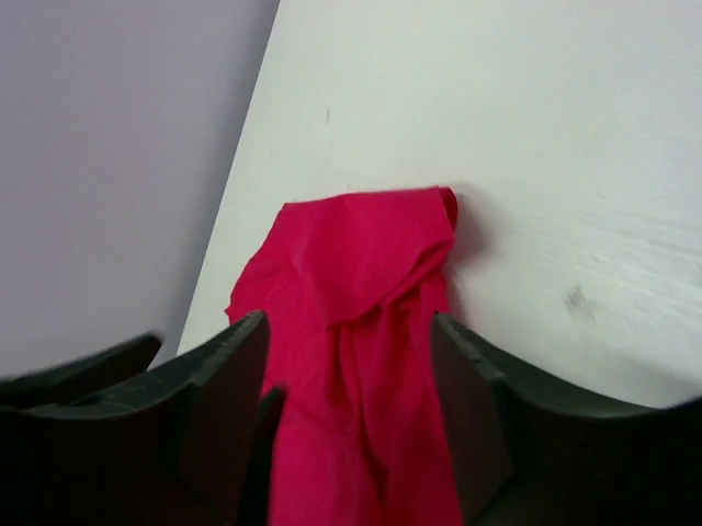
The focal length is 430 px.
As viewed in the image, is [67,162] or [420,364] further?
[67,162]

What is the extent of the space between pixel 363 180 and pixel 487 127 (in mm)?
121

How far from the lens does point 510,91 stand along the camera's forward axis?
0.277 meters

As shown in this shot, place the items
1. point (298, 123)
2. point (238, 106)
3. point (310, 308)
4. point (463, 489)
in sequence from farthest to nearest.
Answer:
point (238, 106), point (298, 123), point (310, 308), point (463, 489)

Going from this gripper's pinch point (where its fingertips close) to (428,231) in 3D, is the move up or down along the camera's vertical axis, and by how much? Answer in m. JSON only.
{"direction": "up", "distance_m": 0.040}

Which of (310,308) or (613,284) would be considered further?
(310,308)

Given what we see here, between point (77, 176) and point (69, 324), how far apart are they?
0.204 meters

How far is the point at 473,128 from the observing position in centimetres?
29.6

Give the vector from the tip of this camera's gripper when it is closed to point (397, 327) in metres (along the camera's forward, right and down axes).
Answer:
(0.161, 0.036, 0.026)

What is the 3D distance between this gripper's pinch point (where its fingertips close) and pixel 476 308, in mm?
148

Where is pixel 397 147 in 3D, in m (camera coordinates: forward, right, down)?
(0.349, 0.041, -0.092)

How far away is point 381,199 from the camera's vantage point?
0.321 metres

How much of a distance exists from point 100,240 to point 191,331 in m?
0.171

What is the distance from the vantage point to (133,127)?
0.540 m

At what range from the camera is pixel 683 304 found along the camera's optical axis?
0.192 metres

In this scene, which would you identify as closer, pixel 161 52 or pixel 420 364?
pixel 420 364

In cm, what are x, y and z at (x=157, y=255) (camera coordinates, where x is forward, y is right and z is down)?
(61.7, -27.2, -0.8)

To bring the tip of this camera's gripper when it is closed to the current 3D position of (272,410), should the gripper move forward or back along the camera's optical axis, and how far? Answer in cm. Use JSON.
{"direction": "forward", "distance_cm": 7.7}

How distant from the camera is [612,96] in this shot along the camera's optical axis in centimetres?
22.9

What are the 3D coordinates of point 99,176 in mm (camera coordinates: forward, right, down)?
(538, -311, -106)

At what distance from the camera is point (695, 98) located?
0.658 feet

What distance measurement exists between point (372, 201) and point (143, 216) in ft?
1.290

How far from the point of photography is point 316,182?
43.0 cm

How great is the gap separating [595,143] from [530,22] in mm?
100

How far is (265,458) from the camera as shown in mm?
217

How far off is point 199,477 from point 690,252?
22.0 cm

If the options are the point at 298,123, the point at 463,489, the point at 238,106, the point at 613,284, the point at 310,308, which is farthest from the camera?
the point at 238,106
